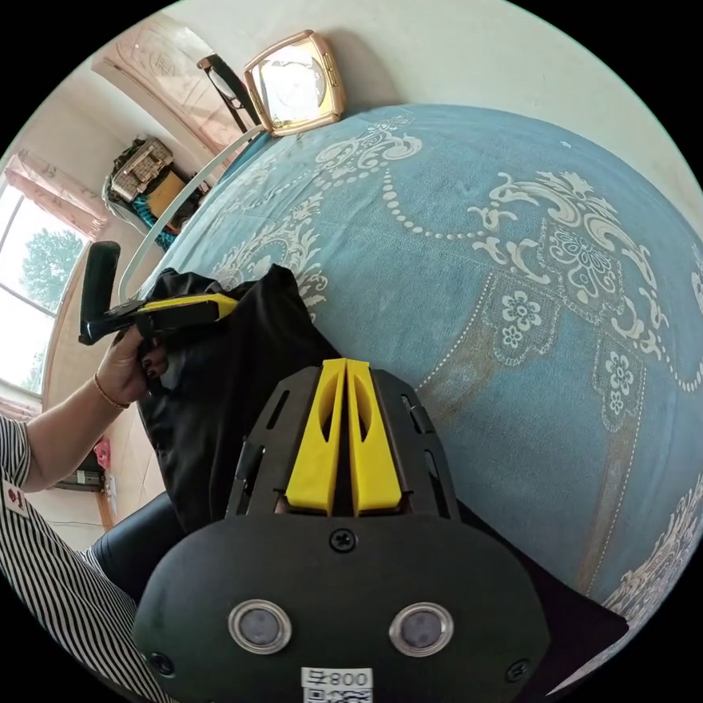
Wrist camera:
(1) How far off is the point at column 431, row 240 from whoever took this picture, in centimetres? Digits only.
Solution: 18.7
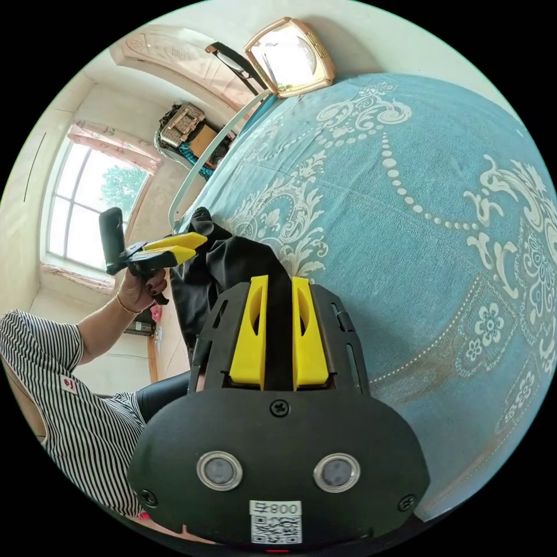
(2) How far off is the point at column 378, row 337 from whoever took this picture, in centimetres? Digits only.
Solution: 11.4
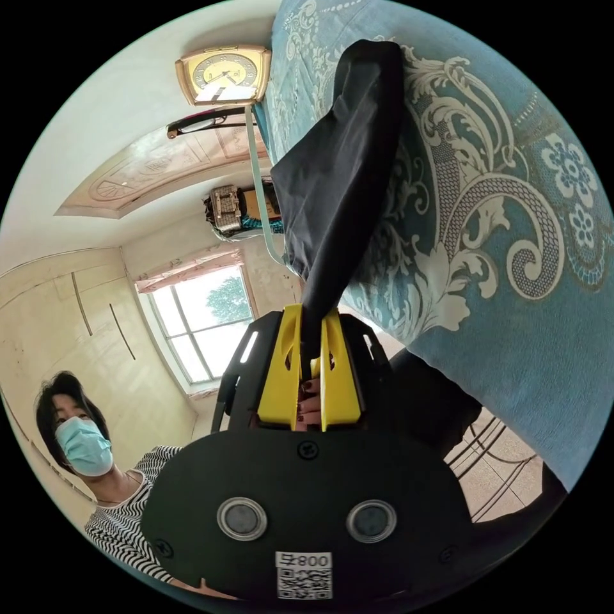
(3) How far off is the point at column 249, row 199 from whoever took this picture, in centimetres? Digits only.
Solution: 158.8
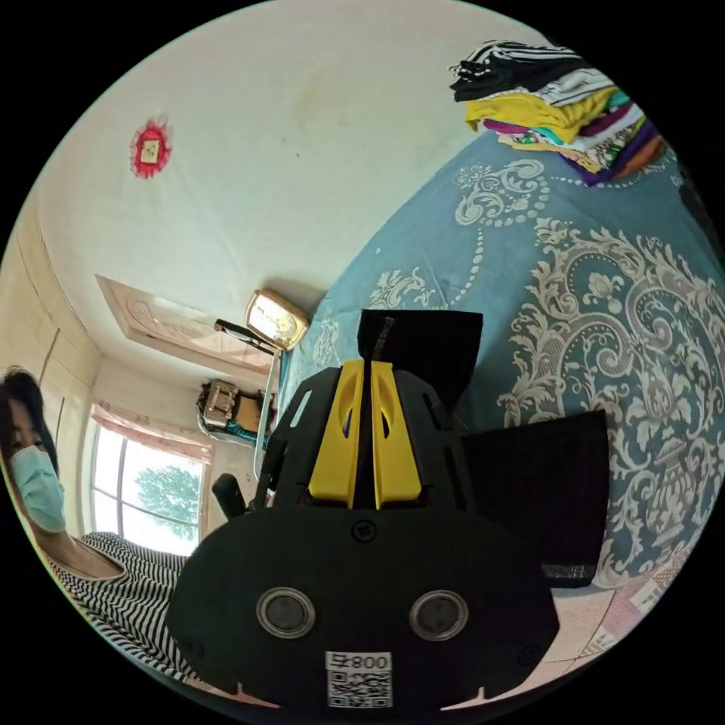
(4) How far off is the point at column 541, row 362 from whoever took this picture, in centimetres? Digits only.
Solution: 17.7
